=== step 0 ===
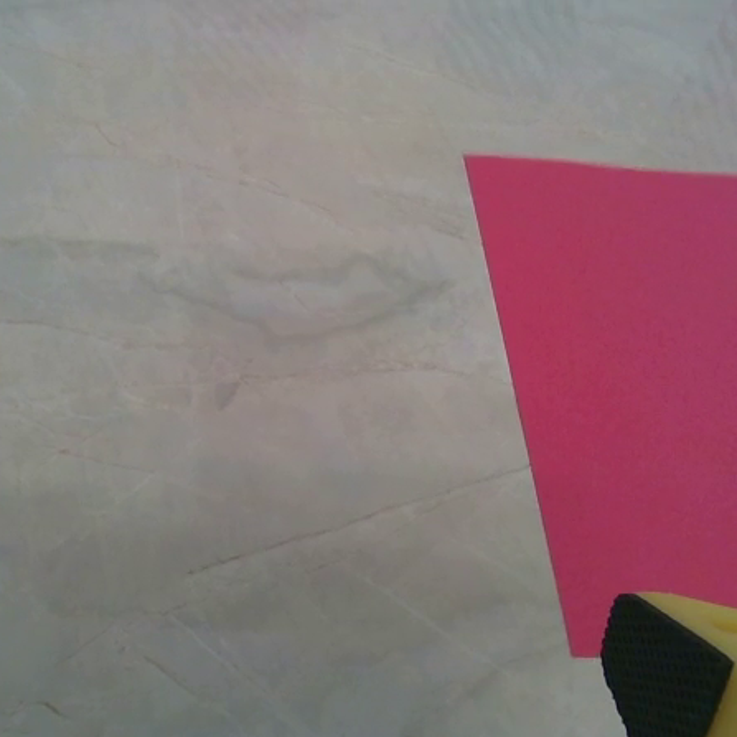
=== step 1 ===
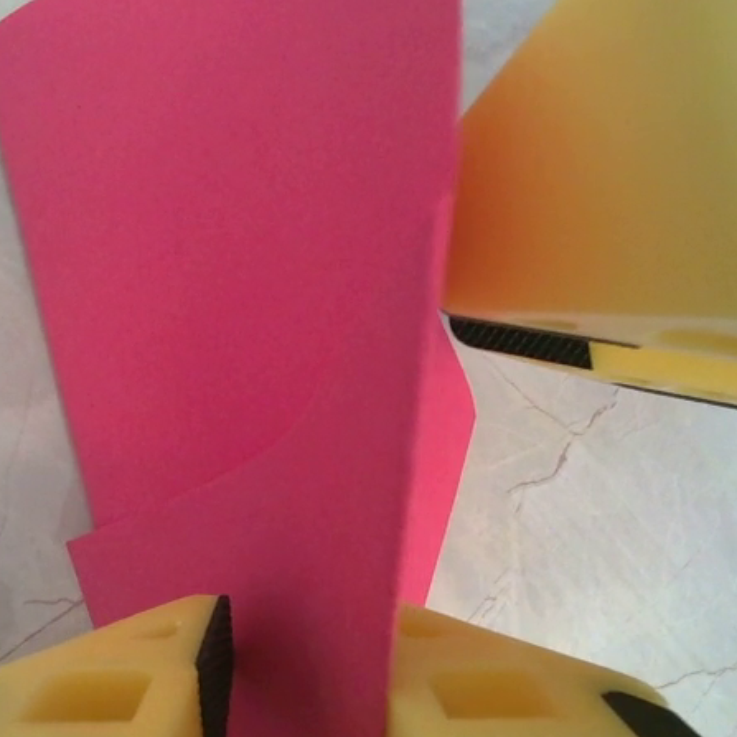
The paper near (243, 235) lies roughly 2.6 inches from the fingertips.
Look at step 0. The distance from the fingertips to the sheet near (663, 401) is 6.2 inches.
